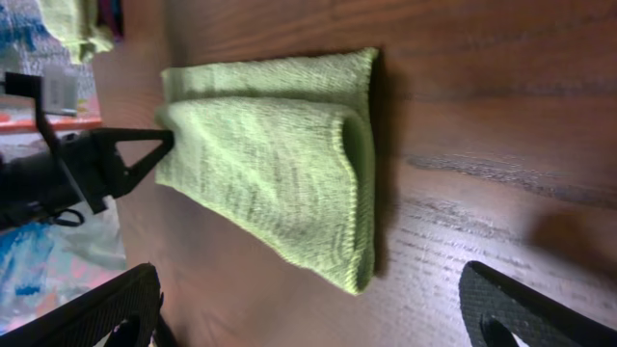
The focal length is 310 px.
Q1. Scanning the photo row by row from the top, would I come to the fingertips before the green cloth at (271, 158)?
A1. no

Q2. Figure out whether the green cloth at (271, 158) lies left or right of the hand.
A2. left

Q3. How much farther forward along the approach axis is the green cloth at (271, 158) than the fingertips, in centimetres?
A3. 10.1 cm

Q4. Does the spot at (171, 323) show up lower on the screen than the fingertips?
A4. yes

